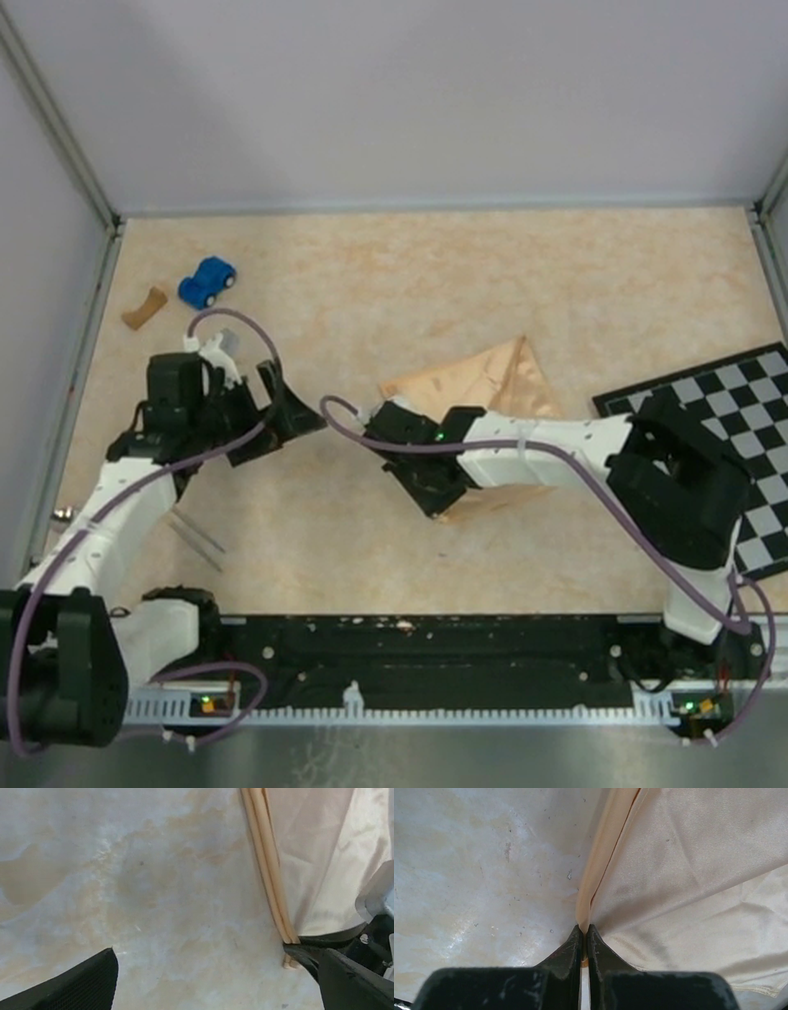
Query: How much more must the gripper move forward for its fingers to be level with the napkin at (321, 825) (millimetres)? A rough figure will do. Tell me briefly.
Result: Approx. 212 mm.
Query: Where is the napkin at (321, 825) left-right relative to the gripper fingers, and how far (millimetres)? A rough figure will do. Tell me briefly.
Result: Should be 104 mm to the right.
